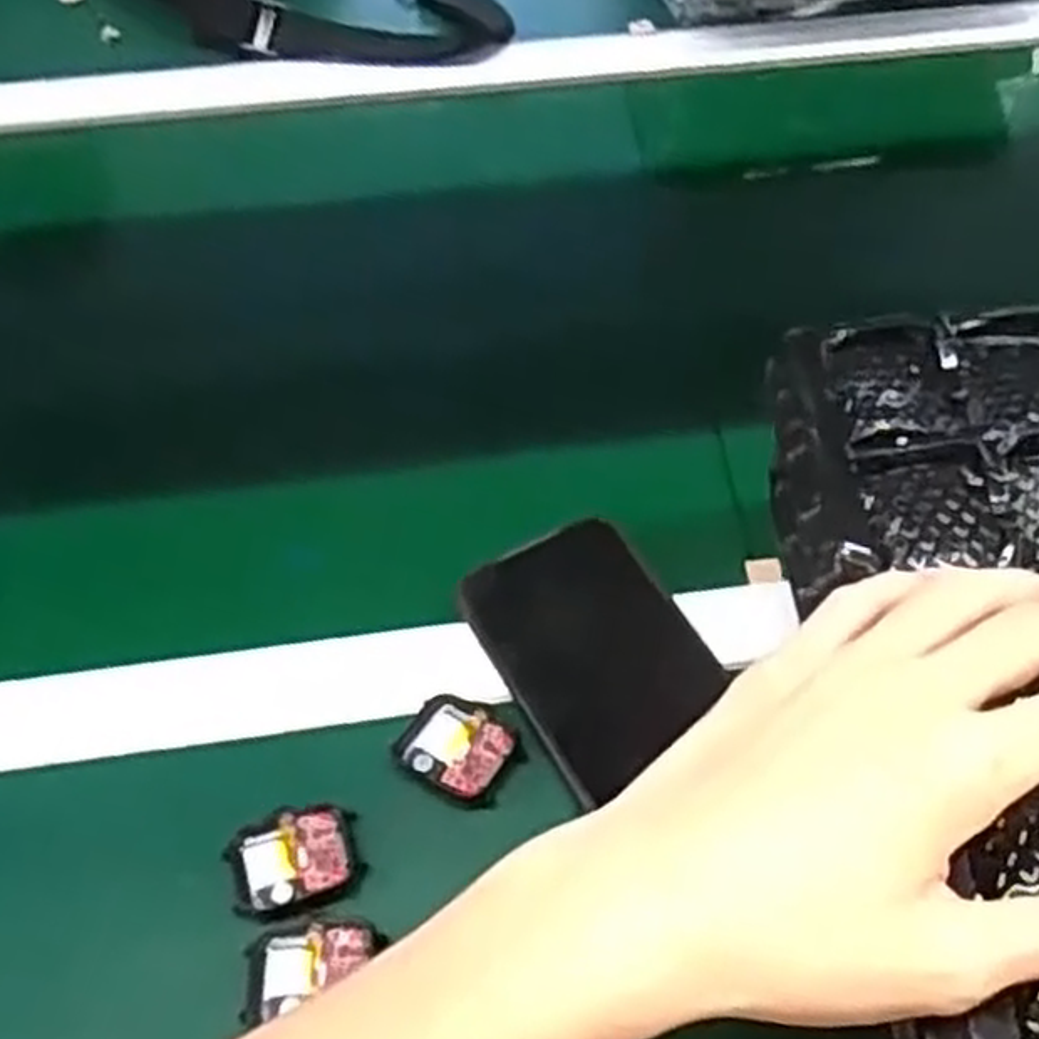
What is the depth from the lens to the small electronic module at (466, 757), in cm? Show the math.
Edge pixels: (414, 717), (503, 780)
Actual span across the line of sight ≈ 4.4 cm
Apparent span = √((503 - 414)² + (780 - 717)²) = 109 px
Focal length ≈ 1230 px
Distance from the camera = focal length × actual span / apparent span = 1230 × 4.4 / 109 = 49.7 cm
